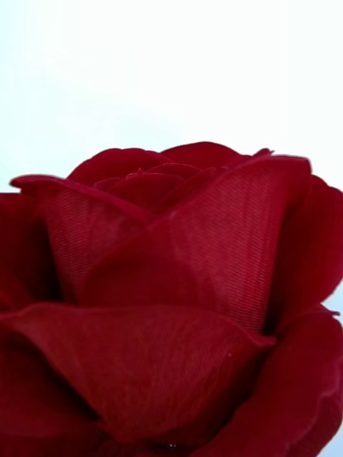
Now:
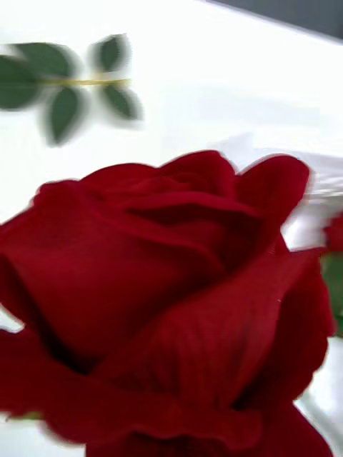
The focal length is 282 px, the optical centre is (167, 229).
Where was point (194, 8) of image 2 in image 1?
out of view
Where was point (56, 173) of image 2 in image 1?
out of view
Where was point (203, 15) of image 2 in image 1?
out of view
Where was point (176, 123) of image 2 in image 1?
out of view
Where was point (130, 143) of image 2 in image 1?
out of view
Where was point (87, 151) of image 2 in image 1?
out of view
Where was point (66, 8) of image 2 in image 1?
out of view
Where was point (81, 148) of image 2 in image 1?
out of view
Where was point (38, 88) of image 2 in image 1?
out of view
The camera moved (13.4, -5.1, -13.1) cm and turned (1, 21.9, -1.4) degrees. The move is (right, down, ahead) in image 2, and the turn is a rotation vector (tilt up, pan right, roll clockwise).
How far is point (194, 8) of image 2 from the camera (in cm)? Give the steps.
Match in image 1: out of view, so can't triangulate
Depth ≈ 30.1 cm
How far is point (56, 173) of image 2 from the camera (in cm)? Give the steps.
Match in image 1: out of view, so can't triangulate
Depth ≈ 26.2 cm
